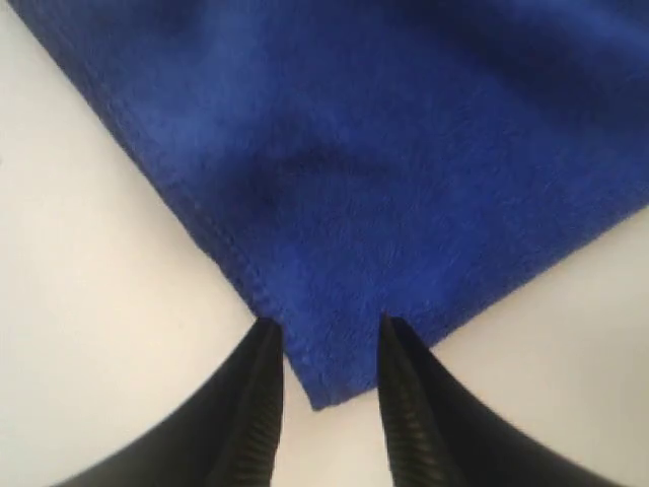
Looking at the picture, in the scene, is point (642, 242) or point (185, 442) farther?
point (642, 242)

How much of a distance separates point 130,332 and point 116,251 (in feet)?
0.103

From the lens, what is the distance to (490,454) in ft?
0.215

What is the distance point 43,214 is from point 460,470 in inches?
6.93

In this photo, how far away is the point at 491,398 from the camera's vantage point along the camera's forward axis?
191 mm

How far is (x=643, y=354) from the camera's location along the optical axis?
19.6 centimetres

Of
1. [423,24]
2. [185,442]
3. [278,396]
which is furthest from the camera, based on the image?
[423,24]

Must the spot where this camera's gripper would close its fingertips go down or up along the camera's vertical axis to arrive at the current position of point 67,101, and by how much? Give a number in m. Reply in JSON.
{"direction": "up", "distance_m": 0.075}

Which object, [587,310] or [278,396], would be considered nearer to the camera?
[278,396]

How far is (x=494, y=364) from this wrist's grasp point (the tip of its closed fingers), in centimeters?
9.9

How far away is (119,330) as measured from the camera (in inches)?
7.50

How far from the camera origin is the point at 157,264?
19.1 centimetres

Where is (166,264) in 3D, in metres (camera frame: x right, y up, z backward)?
(-0.059, -0.016, -0.191)

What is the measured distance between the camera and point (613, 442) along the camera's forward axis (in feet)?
0.650

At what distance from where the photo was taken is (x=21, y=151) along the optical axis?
0.182 meters

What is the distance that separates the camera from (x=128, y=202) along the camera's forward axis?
0.619 ft

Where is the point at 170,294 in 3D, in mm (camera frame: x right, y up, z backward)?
(-58, -28, -191)

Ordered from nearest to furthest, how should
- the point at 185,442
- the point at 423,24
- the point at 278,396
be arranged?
the point at 185,442
the point at 278,396
the point at 423,24

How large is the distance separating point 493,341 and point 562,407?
0.039 m

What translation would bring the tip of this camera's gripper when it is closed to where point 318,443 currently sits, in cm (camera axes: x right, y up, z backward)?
(-0.3, -5.0, -6.6)

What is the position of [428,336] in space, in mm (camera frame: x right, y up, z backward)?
(34, -37, -161)

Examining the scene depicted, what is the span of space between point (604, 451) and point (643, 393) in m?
0.028

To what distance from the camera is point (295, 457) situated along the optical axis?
0.184m

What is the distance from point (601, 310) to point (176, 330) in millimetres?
164

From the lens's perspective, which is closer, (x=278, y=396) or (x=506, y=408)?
(x=278, y=396)

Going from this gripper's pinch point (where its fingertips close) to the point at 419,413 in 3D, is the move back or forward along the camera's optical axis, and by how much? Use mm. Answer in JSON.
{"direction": "back", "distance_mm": 42}

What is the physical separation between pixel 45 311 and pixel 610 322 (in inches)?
8.44
